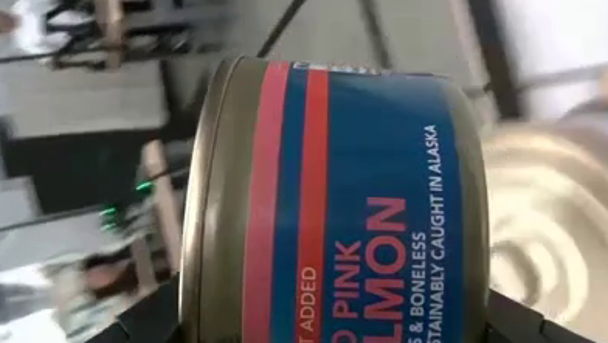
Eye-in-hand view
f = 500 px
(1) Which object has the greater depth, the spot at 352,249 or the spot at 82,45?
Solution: spot at 82,45
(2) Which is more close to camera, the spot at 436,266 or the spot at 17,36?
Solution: spot at 436,266
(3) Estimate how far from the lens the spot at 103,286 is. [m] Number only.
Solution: 3.40
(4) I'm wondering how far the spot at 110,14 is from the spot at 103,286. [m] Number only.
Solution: 1.85
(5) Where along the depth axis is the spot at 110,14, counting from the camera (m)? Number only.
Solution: 3.24
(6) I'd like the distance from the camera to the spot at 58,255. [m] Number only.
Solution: 3.67
